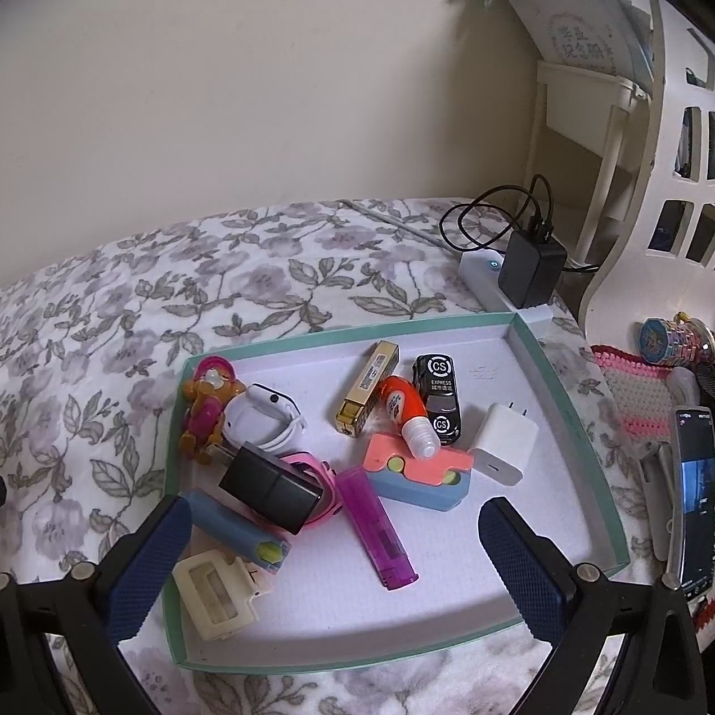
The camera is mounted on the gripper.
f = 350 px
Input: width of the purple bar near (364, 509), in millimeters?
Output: roughly 20mm
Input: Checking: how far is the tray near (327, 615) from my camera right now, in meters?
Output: Around 0.177m.
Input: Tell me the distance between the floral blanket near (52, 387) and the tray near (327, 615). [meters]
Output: Around 0.371m.
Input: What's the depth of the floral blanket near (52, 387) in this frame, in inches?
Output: 11.9in from the camera.
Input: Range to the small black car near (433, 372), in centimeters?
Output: 23.6cm.
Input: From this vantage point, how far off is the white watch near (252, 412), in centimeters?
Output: Approximately 23.6cm.
